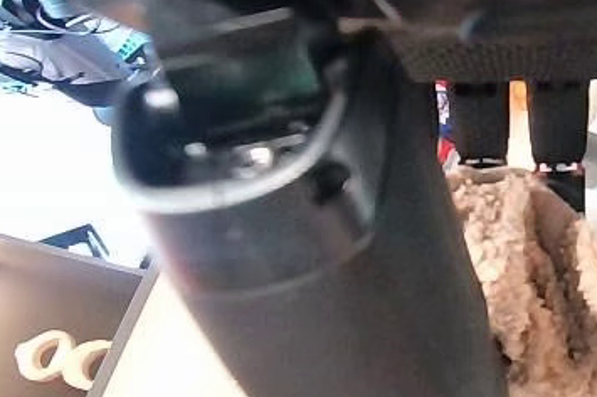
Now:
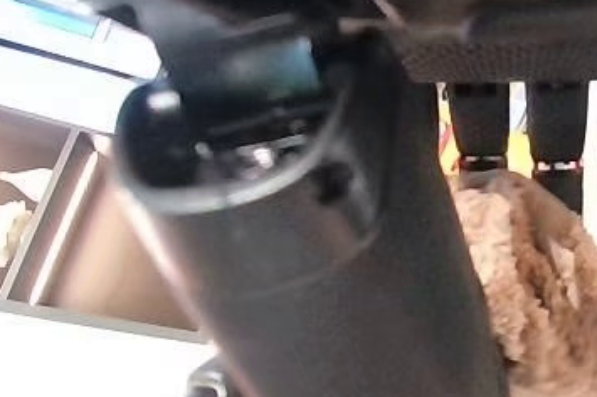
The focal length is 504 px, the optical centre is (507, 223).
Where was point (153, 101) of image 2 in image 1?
on the gripper
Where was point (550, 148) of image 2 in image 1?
on the gripper
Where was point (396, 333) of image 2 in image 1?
on the gripper
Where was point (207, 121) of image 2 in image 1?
on the gripper
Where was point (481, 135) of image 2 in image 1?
on the gripper
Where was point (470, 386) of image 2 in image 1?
on the gripper
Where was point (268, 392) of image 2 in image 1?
on the gripper
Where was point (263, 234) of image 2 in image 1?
on the gripper
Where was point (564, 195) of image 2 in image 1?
on the gripper
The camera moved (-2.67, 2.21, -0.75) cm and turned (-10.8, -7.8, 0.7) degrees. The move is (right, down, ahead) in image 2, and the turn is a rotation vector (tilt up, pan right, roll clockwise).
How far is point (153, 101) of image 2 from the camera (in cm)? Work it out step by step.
Same point in image 1: it moves with the camera, so can't triangulate
Depth ~ 5.6 cm
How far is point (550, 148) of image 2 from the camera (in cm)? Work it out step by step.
Same point in image 1: it moves with the camera, so can't triangulate
Depth ~ 14.1 cm
